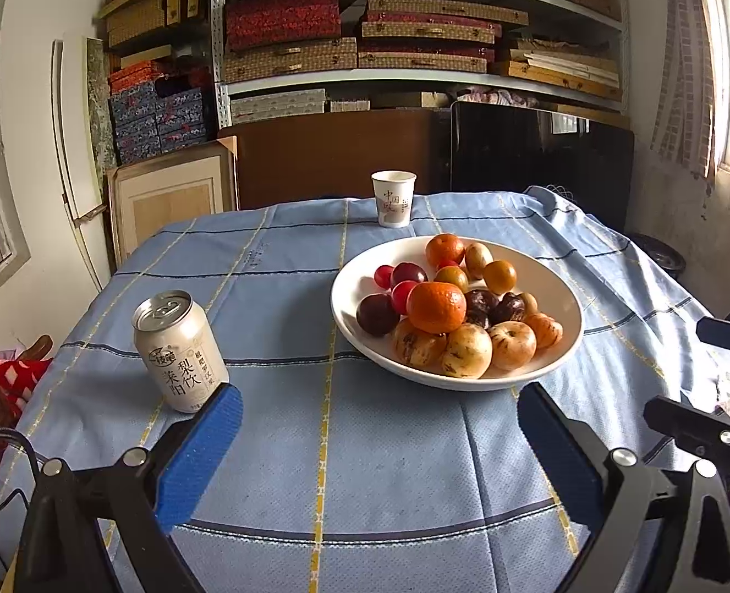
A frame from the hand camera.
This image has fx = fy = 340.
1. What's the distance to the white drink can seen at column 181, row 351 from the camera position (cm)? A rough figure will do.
22 cm
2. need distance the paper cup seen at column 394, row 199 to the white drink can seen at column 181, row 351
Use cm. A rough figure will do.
40 cm
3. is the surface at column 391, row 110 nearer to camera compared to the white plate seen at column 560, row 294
nope
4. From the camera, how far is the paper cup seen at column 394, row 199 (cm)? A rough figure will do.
52 cm
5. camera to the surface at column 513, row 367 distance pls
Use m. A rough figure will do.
0.26 m
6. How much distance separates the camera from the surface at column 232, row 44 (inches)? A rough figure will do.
36 in
